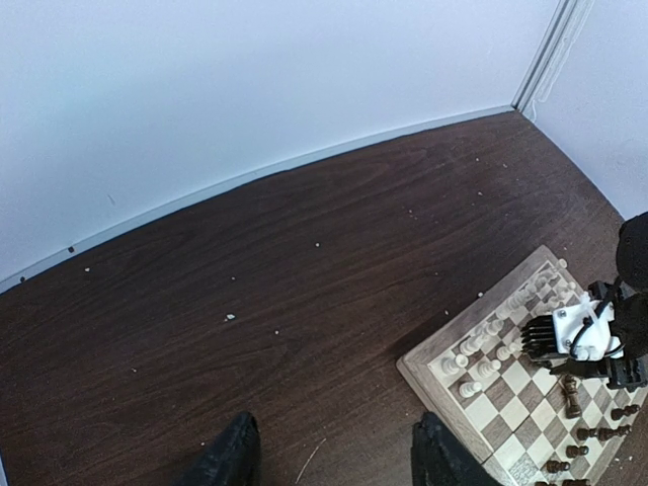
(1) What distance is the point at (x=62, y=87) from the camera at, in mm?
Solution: 242 mm
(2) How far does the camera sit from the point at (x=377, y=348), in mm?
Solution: 361 mm
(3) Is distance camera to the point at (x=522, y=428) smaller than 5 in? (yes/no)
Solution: no
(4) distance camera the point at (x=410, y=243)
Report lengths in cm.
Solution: 44.1 cm
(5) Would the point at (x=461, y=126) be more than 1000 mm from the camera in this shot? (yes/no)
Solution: no
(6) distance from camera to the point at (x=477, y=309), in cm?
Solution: 37.1 cm
